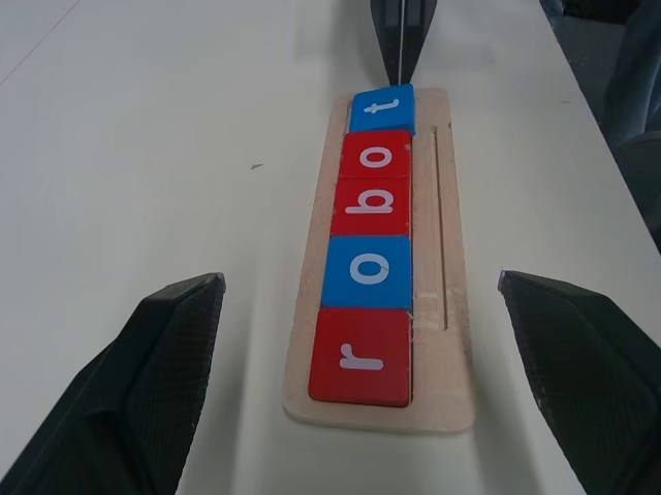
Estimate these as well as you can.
[request] Let me know the depth of the surface at (192, 206).
[reply] The camera is 0.191 m from the surface at (192, 206).
[request] Is the surface at (415, 175) in front of the surface at (366, 257), as seen from the camera? Write 1 for yes and 0 for no.
[reply] 0
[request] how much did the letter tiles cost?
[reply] i can't tell their price from the photo.
[request] Verify: the wooden tray at pixel (446, 362) has smaller depth from the camera than the surface at (122, 294). Write 1 for yes and 0 for no.
[reply] 1
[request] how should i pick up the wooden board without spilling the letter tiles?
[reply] grip its long sides, keep it level
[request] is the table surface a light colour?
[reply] yes, it's whitish
